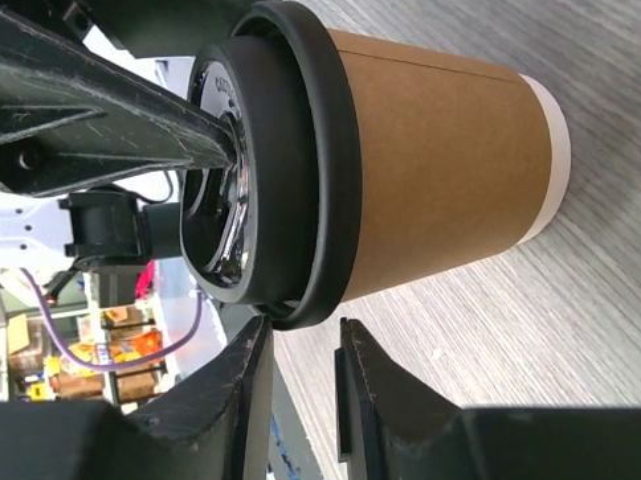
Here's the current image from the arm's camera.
* **tool tip to the tan paper cup @ 465,139:** 66 mm.
